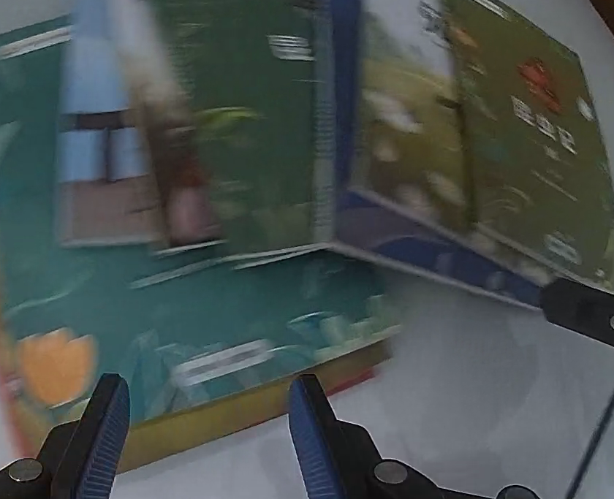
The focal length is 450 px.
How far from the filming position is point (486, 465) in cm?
20.6

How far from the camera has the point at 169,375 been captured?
16.2 centimetres

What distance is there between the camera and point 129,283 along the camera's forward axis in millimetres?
167

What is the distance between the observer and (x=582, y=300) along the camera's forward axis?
154 millimetres

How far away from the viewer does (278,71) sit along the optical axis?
7.61 inches

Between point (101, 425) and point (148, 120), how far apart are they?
0.134m

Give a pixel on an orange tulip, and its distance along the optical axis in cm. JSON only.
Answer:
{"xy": [58, 369], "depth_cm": 15.0}

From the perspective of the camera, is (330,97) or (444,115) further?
(444,115)

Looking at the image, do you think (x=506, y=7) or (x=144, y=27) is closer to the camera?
(x=144, y=27)

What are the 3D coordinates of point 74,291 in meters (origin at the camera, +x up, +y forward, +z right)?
(-0.017, 0.160, -0.091)

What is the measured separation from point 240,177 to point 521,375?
18.6cm

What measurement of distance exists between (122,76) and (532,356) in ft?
0.853

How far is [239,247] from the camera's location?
164 millimetres

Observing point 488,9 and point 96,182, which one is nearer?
point 96,182

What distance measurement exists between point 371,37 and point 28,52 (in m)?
0.180

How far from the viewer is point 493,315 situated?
231 mm

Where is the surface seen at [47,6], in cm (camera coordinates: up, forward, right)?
(15.5, 21.4, -15.0)

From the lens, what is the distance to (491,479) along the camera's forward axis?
0.205 m
